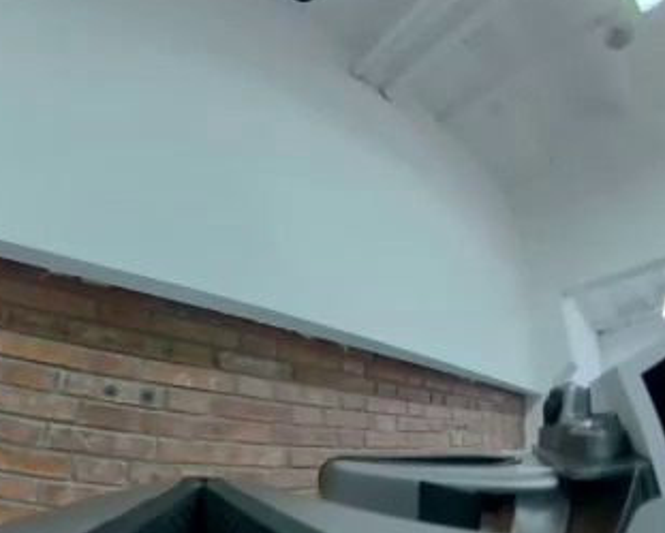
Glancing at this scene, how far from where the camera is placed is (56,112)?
510 millimetres

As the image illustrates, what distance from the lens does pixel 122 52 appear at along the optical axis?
0.699m

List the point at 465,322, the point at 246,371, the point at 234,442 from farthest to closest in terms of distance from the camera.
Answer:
the point at 465,322 > the point at 246,371 > the point at 234,442

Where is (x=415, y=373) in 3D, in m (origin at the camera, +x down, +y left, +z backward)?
(0.395, -0.333, -1.251)

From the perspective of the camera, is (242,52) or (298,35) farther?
(298,35)

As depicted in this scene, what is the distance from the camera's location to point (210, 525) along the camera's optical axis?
79 millimetres

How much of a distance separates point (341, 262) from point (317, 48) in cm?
114.4

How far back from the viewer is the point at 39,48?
0.531m

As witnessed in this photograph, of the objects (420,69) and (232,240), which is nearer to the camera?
(232,240)

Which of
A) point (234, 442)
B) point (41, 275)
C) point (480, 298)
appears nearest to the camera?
point (41, 275)

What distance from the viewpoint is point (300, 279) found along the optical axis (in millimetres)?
801

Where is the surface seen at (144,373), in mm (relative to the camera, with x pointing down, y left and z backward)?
(224, 387, -573)

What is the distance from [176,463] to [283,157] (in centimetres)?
85.7

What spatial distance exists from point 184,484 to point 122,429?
1.994ft

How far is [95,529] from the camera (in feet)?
0.139

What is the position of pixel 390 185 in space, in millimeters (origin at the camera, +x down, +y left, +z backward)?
(-313, -228, -1326)

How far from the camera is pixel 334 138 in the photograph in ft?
3.883

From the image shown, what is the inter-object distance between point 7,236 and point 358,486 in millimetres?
626

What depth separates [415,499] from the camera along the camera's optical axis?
108 mm

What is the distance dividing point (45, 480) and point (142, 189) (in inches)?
24.97

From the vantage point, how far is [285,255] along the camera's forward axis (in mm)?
796

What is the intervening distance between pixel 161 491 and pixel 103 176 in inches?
26.22

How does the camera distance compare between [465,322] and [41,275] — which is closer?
[41,275]
